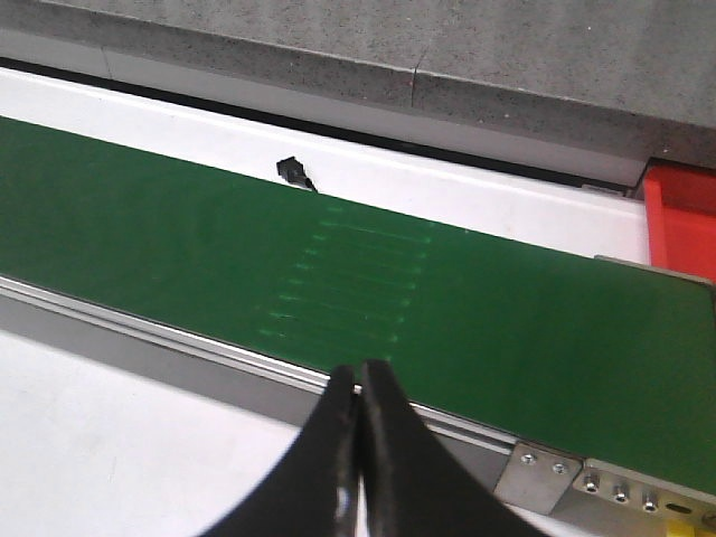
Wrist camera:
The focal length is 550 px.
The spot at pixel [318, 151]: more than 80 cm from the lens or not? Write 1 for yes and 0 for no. 0
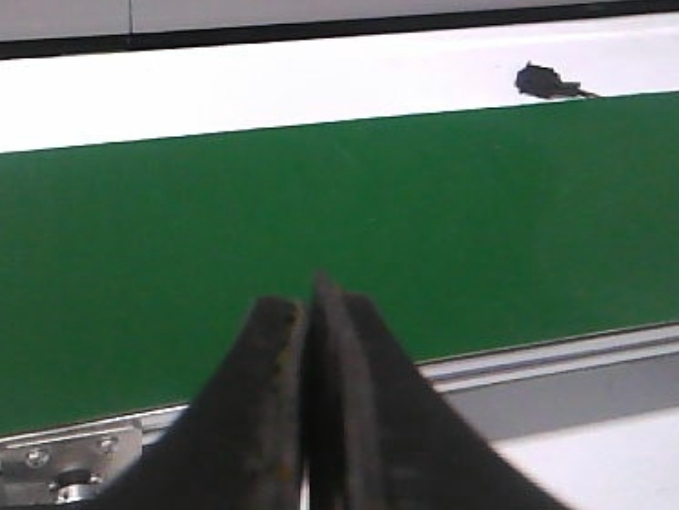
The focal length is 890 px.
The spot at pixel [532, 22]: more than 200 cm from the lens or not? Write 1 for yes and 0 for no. 0
